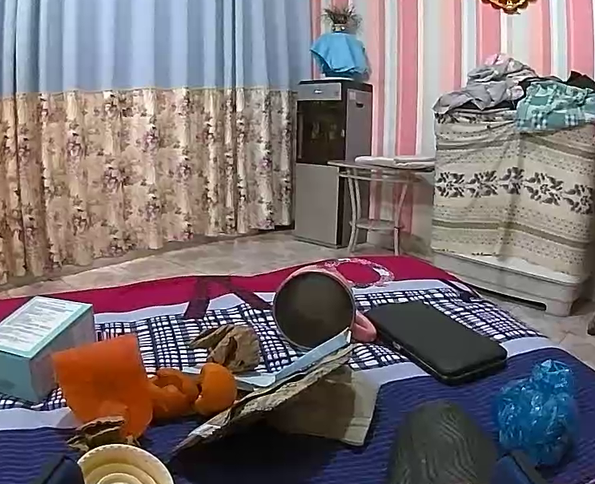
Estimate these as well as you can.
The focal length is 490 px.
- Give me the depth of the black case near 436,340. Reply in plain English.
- Close to 0.452 metres.
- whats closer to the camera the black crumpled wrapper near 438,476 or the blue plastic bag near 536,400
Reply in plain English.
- The black crumpled wrapper is nearer.
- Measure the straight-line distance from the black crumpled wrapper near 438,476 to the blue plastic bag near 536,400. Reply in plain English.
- Estimated: 0.123 metres.
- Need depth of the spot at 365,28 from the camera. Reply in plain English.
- I'd say 2.944 metres.
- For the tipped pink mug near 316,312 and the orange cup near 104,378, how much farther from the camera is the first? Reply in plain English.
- I'd say 0.140 metres.
